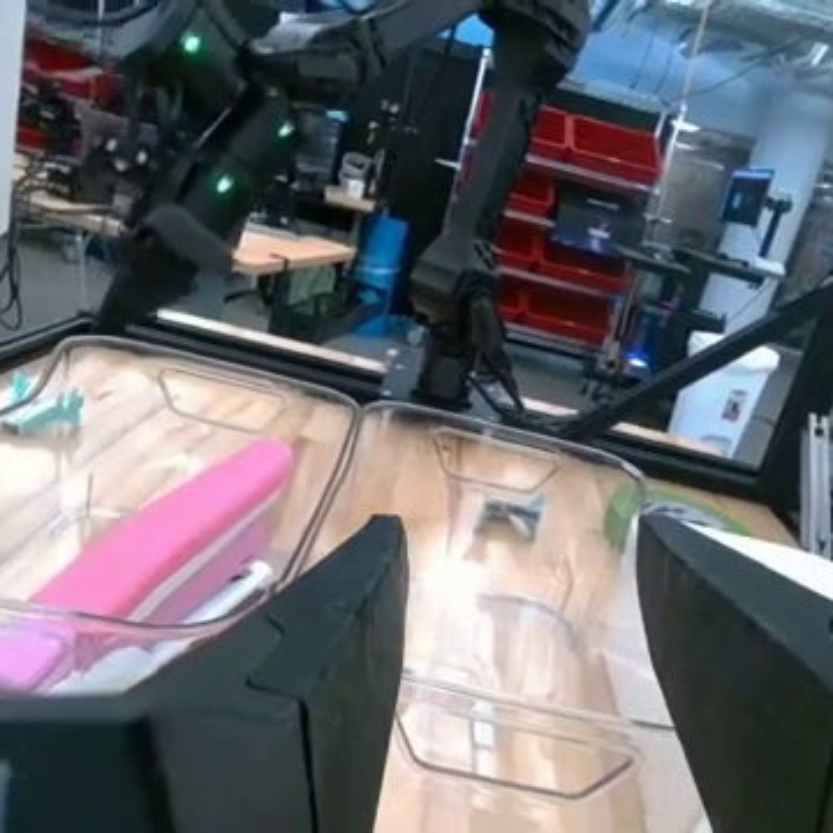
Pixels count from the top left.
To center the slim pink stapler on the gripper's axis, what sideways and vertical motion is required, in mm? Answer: left: 136 millimetres, down: 106 millimetres
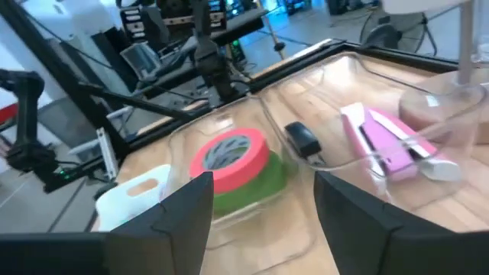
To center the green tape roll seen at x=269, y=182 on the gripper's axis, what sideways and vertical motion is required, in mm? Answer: right: 26 millimetres, down: 120 millimetres
